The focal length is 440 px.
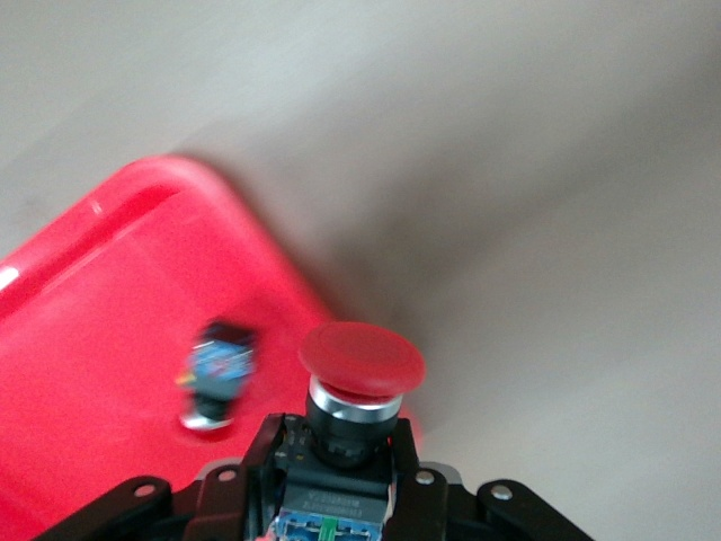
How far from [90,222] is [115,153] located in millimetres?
42

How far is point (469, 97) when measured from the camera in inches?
9.68

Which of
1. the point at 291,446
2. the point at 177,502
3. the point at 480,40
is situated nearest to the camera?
the point at 177,502

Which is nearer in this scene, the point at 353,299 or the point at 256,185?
the point at 256,185

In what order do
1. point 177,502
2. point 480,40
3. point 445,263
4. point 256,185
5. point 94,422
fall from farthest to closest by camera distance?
point 94,422 > point 445,263 > point 256,185 > point 480,40 > point 177,502

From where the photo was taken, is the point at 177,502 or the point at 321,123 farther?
the point at 321,123

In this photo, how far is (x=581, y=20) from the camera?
0.23 meters

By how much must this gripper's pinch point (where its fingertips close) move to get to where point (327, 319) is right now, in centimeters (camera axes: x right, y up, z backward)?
(-1.4, 3.4, -12.1)

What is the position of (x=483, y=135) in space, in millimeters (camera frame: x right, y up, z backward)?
(70, 82, -254)

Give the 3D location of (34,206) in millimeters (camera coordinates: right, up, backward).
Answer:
(-200, 42, -262)

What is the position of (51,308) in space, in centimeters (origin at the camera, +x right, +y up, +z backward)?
(-20.8, -2.2, -28.7)

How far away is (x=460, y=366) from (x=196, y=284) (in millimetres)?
191

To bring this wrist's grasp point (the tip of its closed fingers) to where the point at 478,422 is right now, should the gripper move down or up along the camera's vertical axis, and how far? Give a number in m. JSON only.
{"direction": "down", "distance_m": 0.051}

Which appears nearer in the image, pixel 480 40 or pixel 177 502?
pixel 177 502

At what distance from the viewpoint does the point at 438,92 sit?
0.24 m

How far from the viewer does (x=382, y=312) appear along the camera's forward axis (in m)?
0.30

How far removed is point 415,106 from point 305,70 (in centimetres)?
6.4

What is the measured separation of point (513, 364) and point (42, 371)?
336 mm

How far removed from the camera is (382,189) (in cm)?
26.5

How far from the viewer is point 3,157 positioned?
0.25m

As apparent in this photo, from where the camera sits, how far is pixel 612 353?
1.032ft

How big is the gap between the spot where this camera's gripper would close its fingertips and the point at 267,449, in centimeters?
3.7

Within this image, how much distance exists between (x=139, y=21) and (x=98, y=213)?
10.5 centimetres

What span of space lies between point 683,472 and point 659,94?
30.7 cm

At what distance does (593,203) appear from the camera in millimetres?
271

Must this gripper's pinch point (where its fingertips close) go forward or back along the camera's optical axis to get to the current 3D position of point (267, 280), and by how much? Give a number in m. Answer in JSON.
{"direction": "forward", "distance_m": 0.096}

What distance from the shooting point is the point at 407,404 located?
0.33 m
